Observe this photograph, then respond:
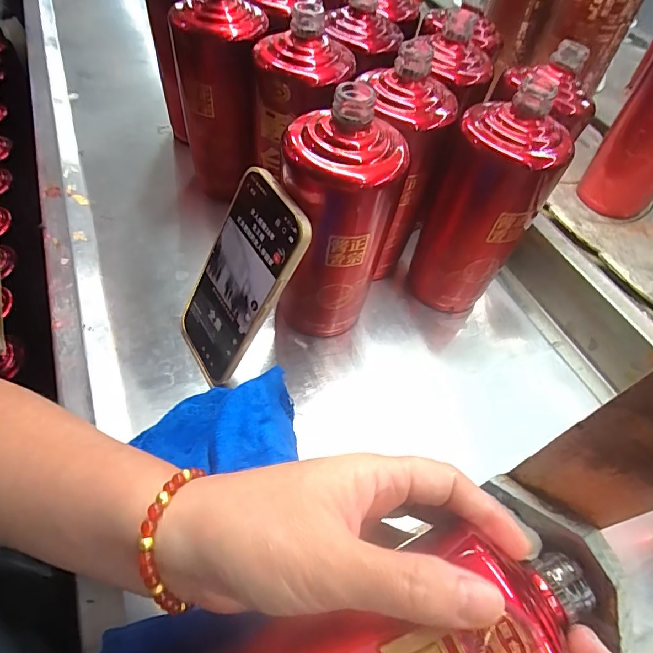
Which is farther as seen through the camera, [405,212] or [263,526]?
[405,212]

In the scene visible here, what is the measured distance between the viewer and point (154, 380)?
1.146ft

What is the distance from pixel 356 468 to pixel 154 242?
342mm

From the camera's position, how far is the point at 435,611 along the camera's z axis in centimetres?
14.9

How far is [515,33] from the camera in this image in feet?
1.685

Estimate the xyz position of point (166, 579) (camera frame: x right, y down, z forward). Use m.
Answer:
(-0.066, 0.105, 0.179)

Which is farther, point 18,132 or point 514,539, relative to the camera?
point 18,132

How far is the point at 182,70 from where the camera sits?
39.0 cm

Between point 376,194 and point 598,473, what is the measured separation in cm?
18.8

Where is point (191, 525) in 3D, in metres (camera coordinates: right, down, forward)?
(-0.054, 0.079, 0.172)

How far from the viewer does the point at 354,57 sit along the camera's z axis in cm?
35.0

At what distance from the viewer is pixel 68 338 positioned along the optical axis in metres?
0.356

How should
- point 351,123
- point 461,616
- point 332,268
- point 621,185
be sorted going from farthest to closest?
1. point 621,185
2. point 332,268
3. point 351,123
4. point 461,616

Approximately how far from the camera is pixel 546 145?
0.969 feet

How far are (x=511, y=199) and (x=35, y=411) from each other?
341 millimetres

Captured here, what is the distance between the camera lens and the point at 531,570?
19.3cm

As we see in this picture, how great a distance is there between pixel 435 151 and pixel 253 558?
29.4cm

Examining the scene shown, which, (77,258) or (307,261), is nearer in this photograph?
(307,261)

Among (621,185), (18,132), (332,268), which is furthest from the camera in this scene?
(18,132)

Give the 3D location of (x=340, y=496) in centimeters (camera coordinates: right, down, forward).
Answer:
(0.6, 7.1, 17.9)

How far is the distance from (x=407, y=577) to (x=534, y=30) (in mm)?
587

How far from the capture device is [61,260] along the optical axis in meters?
0.399

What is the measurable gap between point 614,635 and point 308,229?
0.817 feet
